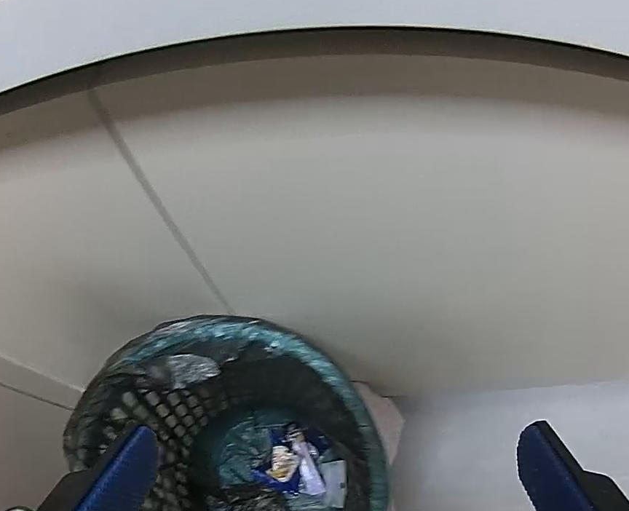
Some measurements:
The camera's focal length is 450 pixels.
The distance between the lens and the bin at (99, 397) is 354mm.
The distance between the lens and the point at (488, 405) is 801mm.
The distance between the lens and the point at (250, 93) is 168mm.
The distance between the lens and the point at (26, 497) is 553mm.
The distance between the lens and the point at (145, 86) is 162mm.
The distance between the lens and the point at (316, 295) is 341mm.
